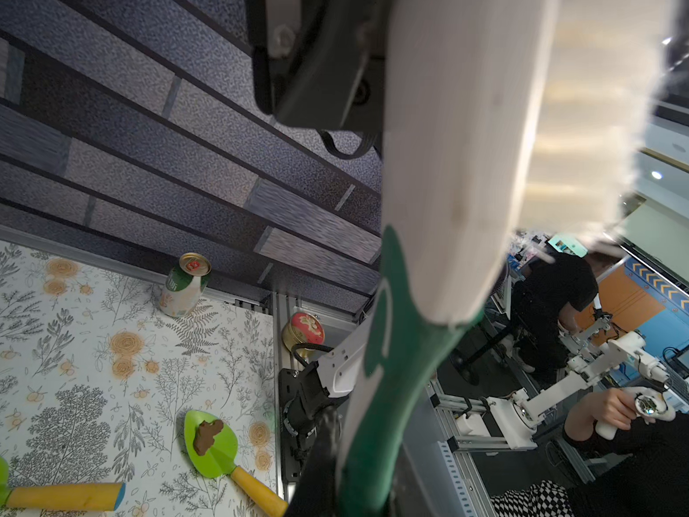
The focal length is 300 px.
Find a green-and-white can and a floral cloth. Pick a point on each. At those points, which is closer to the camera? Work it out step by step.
Green-and-white can: at (186, 282), depth ≈ 53.3 cm
Floral cloth: at (60, 363), depth ≈ 42.7 cm
Comparison: 42.7 < 53.3
Closer to the camera: floral cloth
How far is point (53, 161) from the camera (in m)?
0.503
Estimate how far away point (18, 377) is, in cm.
39.2
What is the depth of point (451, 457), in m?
0.772
